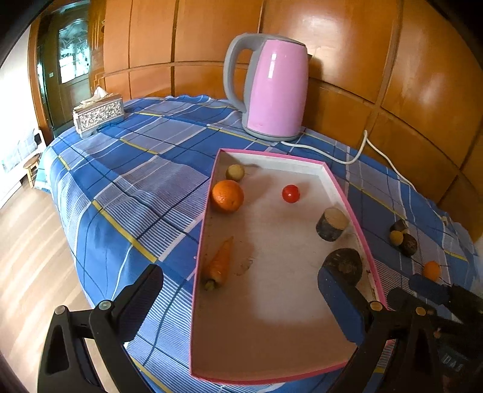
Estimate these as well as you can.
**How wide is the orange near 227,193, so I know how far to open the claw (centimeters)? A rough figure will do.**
I'd estimate 4 centimeters.

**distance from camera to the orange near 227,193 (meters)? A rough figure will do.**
It's about 0.21 meters away.

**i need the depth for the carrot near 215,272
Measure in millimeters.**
I'd say 154 millimeters.

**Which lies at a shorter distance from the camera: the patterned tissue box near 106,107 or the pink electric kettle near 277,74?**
The closer one is the pink electric kettle.

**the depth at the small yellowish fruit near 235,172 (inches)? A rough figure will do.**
Maybe 10 inches.

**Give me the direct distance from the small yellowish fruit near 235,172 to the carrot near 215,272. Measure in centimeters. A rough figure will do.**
My estimate is 15 centimeters.

